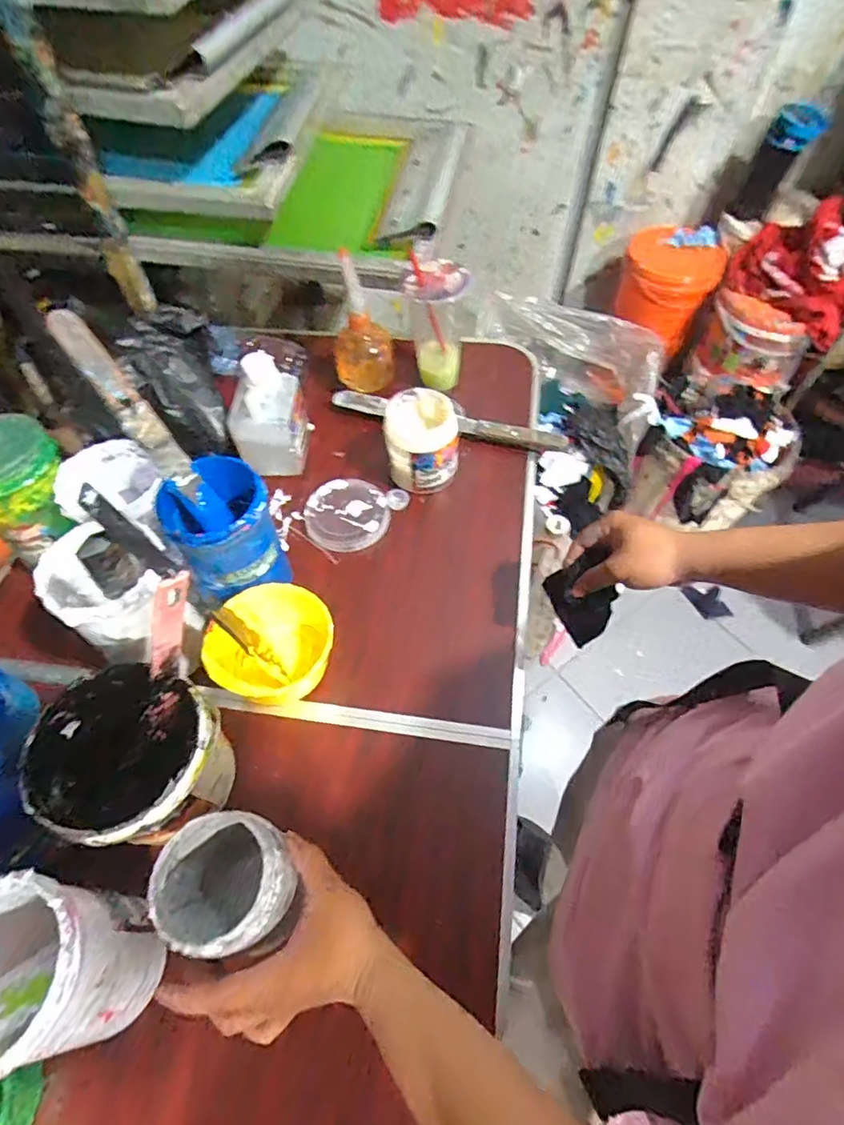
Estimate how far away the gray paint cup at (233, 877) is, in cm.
38.6
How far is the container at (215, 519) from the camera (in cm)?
56.1
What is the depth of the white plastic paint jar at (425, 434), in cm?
67.4
